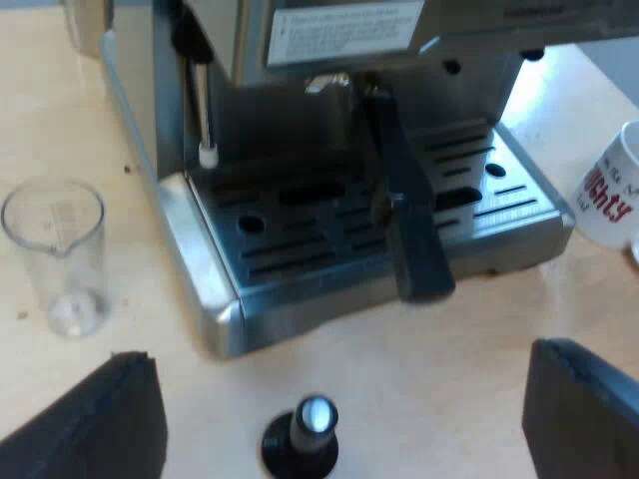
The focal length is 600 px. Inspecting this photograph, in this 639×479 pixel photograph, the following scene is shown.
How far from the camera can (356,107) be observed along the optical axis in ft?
1.017

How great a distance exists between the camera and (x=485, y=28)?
0.287m

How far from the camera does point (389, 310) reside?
47.3cm

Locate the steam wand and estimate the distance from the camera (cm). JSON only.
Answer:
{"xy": [203, 111], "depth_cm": 38.6}

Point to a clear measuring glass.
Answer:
(58, 254)

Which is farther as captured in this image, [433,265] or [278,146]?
[278,146]

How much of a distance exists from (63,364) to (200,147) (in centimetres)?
16.7

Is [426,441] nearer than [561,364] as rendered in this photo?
No

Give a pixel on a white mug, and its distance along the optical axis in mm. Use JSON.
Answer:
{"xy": [611, 191], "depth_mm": 527}

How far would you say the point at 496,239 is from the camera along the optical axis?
46.9 cm

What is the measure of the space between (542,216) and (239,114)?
25.4 cm

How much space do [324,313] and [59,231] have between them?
17.8 cm

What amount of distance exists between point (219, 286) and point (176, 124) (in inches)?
4.42

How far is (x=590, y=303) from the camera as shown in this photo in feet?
1.712

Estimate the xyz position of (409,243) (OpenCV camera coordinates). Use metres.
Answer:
(0.036, -0.005, 0.262)

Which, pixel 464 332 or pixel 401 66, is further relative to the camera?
pixel 464 332

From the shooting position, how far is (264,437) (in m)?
0.387

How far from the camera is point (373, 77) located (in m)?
0.315

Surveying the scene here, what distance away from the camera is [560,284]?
0.527 meters

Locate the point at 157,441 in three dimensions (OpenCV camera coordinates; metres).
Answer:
(-0.032, 0.035, 0.116)

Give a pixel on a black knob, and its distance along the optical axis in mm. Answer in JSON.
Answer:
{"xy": [303, 440], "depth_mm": 344}
